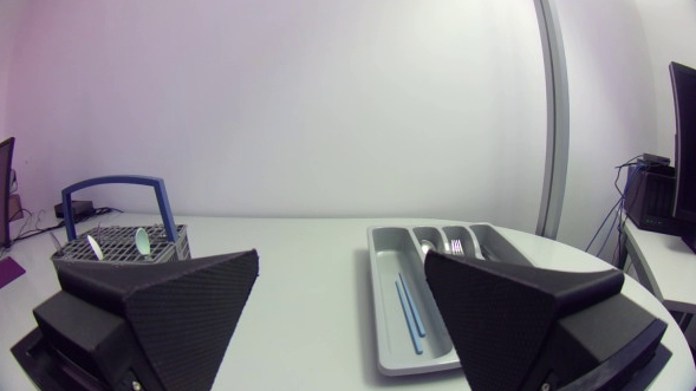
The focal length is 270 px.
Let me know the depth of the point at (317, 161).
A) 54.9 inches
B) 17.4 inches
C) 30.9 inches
C) 30.9 inches
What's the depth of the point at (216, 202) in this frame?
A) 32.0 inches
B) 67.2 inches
A) 32.0 inches
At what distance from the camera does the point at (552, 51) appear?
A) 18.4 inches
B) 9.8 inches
A) 18.4 inches
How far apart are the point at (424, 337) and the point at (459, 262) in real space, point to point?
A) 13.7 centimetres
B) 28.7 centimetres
B) 28.7 centimetres
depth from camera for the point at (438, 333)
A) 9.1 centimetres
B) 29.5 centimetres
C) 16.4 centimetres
B) 29.5 centimetres
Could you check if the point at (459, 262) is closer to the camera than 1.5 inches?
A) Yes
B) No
B) No
